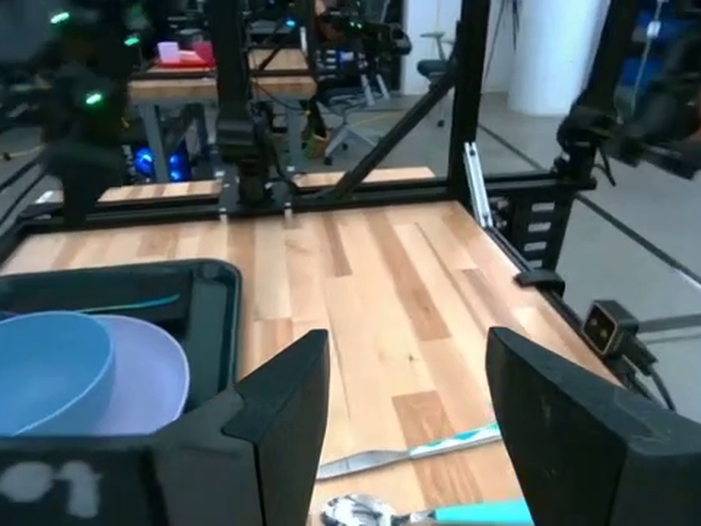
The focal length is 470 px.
In the wrist view, how should the gripper be shifted to sit in line with the lavender plate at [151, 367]? No need to be exact. Say it as you would aloud. -> left: twenty-three centimetres and down: twenty centimetres
Distance from the jaw tips to the lavender plate along the approach axis? No need to be exact. Say it as you would aloud. -> thirty-one centimetres
